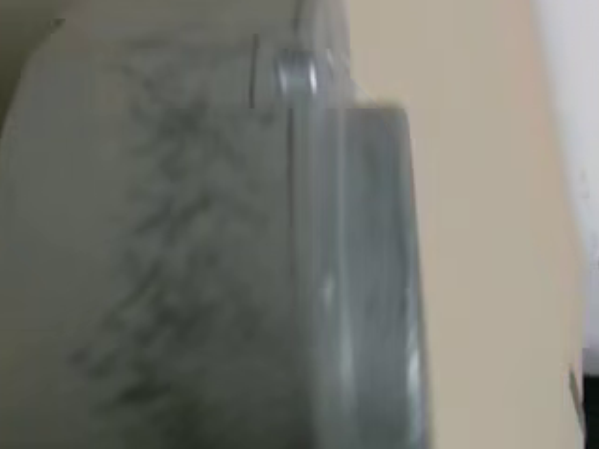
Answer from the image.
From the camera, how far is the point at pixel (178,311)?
Approximately 6.0 cm.

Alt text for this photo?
A blurry close-up of a grey object with dark smudges beside a plain beige surface.

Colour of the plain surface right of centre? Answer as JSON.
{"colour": "beige"}

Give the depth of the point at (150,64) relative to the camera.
Approximately 6.6 cm.

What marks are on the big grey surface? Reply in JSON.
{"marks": "dark, blurry smudges or streaks"}

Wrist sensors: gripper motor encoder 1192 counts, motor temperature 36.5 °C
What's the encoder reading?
1192 counts

